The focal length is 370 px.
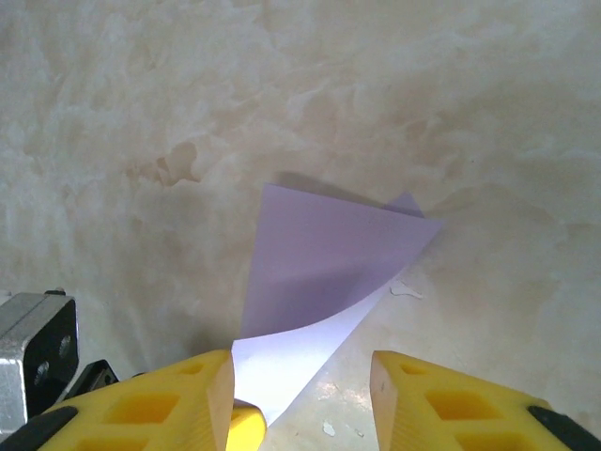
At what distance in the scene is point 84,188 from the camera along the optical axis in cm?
30.4

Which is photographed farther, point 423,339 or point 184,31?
point 184,31

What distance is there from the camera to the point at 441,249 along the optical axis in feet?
0.491

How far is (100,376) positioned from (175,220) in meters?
0.101

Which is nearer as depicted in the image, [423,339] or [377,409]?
[377,409]

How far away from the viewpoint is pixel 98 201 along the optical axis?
0.292 metres

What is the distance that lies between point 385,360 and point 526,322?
0.266 feet

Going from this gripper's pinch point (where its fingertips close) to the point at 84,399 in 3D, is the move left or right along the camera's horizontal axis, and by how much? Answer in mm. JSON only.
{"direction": "left", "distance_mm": 40}

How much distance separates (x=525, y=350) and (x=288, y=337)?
0.104m

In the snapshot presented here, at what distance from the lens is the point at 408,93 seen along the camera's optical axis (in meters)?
0.158

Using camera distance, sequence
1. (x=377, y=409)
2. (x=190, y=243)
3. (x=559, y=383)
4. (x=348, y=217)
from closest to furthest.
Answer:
(x=377, y=409)
(x=559, y=383)
(x=348, y=217)
(x=190, y=243)

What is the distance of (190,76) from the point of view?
234 millimetres

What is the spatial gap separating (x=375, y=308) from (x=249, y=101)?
13.1 cm

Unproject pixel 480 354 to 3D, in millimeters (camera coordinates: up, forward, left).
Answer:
(-48, 141, -69)

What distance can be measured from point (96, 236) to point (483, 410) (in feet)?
0.982

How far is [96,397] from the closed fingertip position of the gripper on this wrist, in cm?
4.7

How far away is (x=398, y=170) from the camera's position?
16.0 cm

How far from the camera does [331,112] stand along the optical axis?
7.02 inches

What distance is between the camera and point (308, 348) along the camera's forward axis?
182mm

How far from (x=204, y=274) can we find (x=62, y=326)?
0.080m

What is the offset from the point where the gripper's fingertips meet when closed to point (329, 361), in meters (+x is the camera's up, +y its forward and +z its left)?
(-0.028, 0.084, -0.013)

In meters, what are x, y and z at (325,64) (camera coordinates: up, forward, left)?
(0.081, 0.180, -0.012)

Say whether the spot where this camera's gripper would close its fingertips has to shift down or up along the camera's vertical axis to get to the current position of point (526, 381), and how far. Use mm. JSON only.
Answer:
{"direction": "down", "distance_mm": 20}

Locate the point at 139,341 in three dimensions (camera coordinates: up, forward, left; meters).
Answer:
(-0.079, 0.259, 0.114)

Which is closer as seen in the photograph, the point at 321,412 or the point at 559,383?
the point at 559,383

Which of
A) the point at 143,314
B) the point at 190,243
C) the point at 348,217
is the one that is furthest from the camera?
the point at 143,314

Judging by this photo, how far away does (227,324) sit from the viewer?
21.3 centimetres
